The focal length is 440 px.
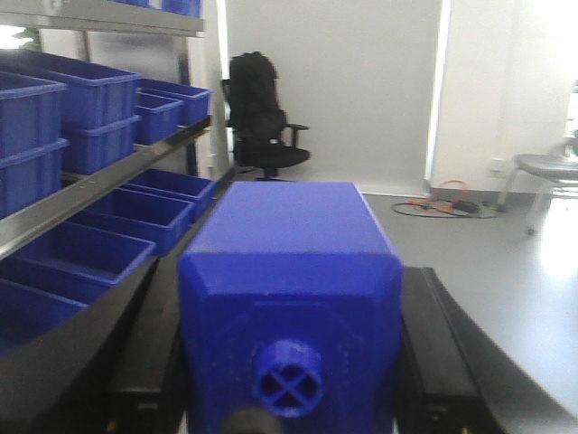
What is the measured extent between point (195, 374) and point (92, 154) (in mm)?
1300

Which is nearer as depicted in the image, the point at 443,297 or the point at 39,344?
the point at 39,344

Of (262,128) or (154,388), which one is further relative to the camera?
(262,128)

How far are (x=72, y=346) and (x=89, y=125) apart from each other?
1.29 meters

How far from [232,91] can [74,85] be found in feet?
9.90

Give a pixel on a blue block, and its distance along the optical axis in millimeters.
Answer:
(289,235), 93 millimeters

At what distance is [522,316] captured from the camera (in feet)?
7.80

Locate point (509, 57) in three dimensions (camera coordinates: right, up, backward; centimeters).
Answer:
(190.8, 115.2, -371.1)

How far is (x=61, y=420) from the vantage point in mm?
61

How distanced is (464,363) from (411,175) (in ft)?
14.27

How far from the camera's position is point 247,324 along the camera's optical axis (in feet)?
0.26

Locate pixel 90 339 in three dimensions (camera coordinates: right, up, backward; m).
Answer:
(-0.032, -0.024, -0.076)

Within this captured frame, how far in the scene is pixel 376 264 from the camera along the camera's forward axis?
8.2 cm

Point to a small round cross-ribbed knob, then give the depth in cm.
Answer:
[287,378], 7.7 cm

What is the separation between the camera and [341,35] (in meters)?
4.00

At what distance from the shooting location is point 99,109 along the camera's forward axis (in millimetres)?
1257

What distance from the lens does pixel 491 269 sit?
2.88 meters

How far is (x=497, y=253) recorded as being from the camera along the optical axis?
10.144 ft

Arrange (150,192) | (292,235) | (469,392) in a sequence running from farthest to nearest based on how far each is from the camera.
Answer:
(150,192) → (292,235) → (469,392)
